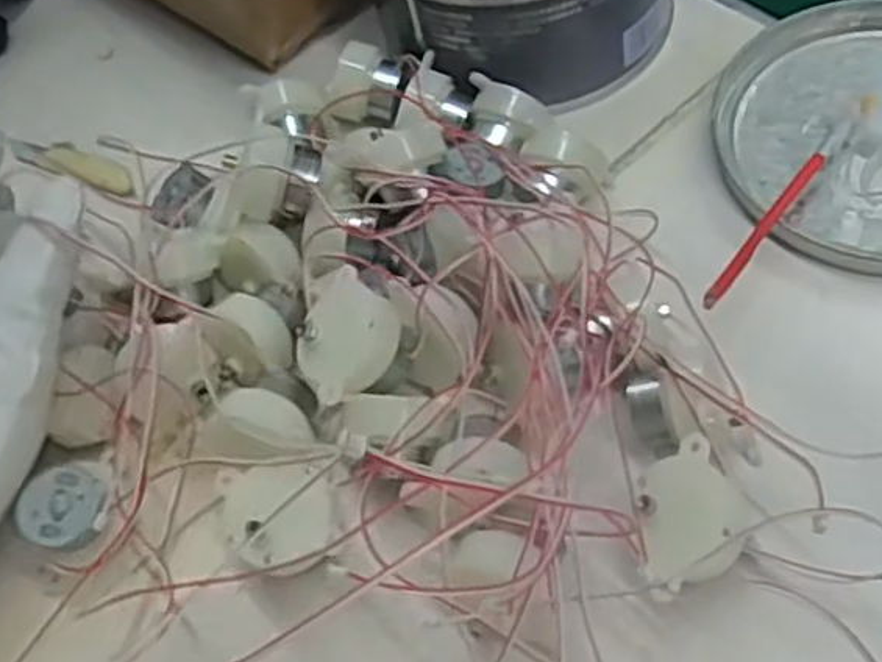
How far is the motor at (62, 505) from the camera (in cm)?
30.1
